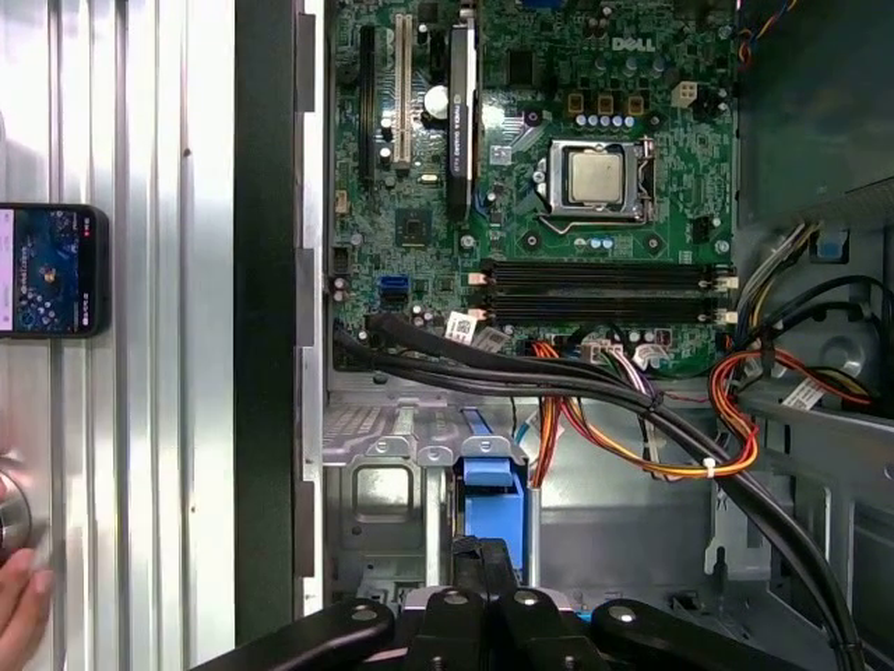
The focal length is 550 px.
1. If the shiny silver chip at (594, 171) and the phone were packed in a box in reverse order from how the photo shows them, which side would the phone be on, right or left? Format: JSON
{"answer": "right"}
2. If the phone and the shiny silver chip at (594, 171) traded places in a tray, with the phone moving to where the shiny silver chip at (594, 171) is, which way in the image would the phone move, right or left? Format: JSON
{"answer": "right"}
